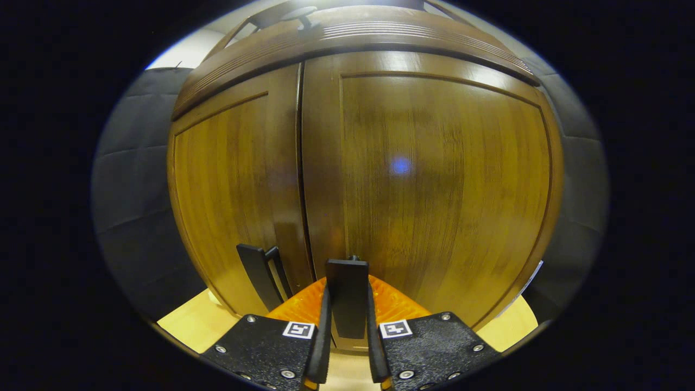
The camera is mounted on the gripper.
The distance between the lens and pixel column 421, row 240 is 13.7 centimeters.
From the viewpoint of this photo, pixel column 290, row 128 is 12.1 centimeters away.
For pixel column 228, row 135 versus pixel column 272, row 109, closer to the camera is pixel column 272, row 109.
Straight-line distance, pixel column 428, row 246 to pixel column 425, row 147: 9.5 centimeters.
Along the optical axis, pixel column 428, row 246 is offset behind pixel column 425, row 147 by 2.5 centimeters.
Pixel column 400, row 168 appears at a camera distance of 12.2 centimeters.
